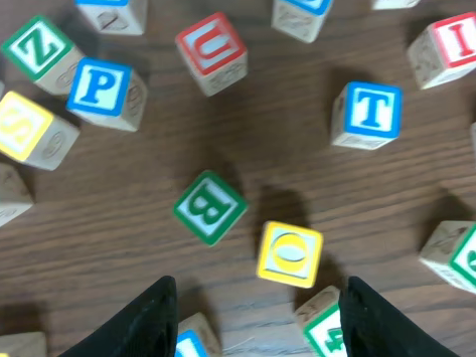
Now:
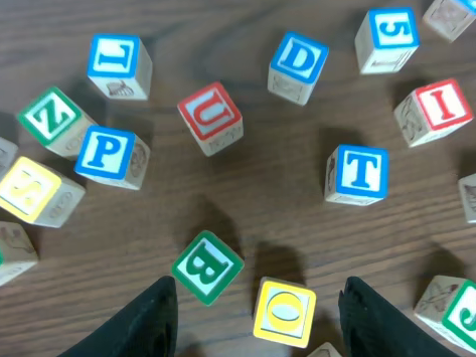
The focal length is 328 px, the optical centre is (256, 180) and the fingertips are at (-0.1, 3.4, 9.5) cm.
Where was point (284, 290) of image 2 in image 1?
[289, 231]
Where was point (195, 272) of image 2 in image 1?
[197, 213]
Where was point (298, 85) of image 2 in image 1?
[306, 18]
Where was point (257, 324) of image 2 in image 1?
[261, 265]
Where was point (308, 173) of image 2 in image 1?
[314, 116]
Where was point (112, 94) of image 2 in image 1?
[104, 27]
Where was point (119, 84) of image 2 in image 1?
[111, 16]
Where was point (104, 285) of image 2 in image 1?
[104, 228]
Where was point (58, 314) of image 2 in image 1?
[59, 257]
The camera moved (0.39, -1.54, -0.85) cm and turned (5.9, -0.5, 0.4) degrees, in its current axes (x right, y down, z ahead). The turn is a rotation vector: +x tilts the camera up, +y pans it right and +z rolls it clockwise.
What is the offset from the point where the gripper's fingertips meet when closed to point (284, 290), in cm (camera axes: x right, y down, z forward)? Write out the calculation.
Same point in image 1: (289, 231)
Lens distortion: small
Without the rotation = (289, 231) rotated by (-5.9, 0.5, -0.4) degrees = (293, 266)
Shift in y = 266 − 290 = -24 px
Pixels from centre = 266 − 180 = 86 px
Depth = (focal length × move down − pixels from centre × move ahead) / shift = (328 × (-1.54) − 86 × (-0.85)) / (-24) = (-505.12 − (-73.1)) / (-24) = -432.02 / (-24) = 18.0 cm
Right of the camera = (x − centre x) × depth / focal length = (284 − 256) × 18.0 / 328 = 1.5 cm
Down from the camera = (y − centre y) × depth / focal length = (290 − 180) × 18.0 / 328 = 6.0 cm
From the fingertips = (right, down, depth) − fingertips = (1.5, 6.0, 18.0) − (-0.1, 3.4, 9.5) = (1.6, 2.6, 8.5) cm
Between the fingers? no
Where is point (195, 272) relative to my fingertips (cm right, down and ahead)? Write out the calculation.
Same point in image 1: (197, 213)
Lens distortion: small
Without the rotation = (197, 213) rotated by (-5.9, 0.5, -0.4) degrees = (199, 248)
Shift in y = 248 − 272 = -24 px
Pixels from centre = 248 − 180 = 68 px
Depth = (focal length × move down − pixels from centre × move ahead) / shift = (328 × (-1.54) − 68 × (-0.85)) / (-24) = (-505.12 − (-57.8)) / (-24) = -447.32 / (-24) = 18.6 cm
Right of the camera = (x − centre x) × depth / focal length = (195 − 256) × 18.6 / 328 = -3.5 cm
Down from the camera = (y − centre y) × depth / focal length = (272 − 180) × 18.6 / 328 = 5.2 cm
From the fingertips = (right, down, depth) − fingertips = (-3.5, 5.2, 18.6) − (-0.1, 3.4, 9.5) = (-3.4, 1.8, 9.1) cm
Between the fingers? no
